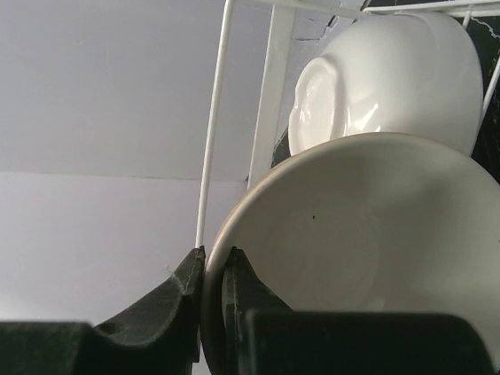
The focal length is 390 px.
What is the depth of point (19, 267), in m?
0.636
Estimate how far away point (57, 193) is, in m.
0.686
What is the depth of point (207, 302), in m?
0.120
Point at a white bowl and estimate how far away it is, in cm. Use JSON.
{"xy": [393, 81], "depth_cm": 15.7}
